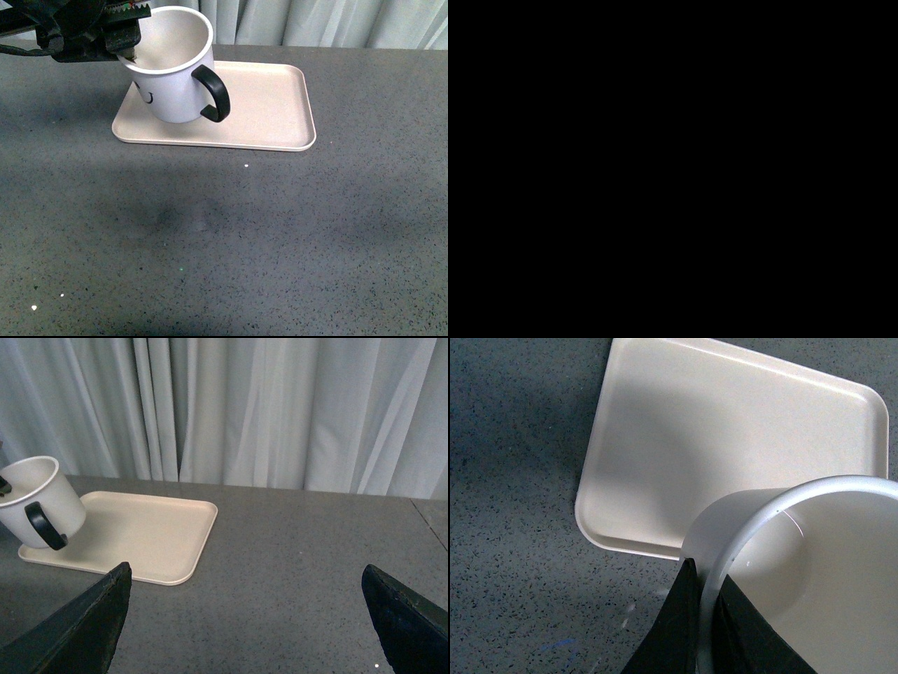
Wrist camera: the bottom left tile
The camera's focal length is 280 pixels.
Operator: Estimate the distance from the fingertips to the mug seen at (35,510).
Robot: 320 mm.
